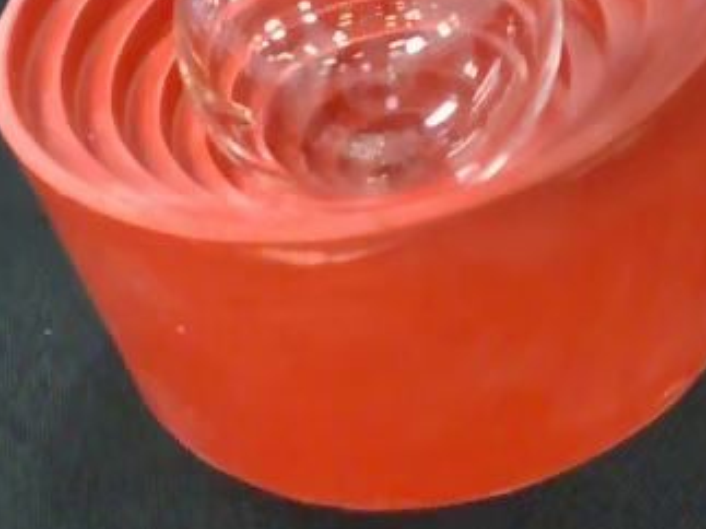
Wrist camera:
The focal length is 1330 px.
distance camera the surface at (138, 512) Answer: The depth is 17.5 cm.
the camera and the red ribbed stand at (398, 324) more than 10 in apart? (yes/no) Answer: no
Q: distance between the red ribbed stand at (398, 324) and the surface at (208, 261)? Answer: roughly 2.1 cm
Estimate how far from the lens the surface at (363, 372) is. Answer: Depth: 14.8 cm.
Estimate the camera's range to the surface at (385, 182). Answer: The surface at (385, 182) sits about 16.7 cm away.
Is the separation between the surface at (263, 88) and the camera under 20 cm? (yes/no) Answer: yes
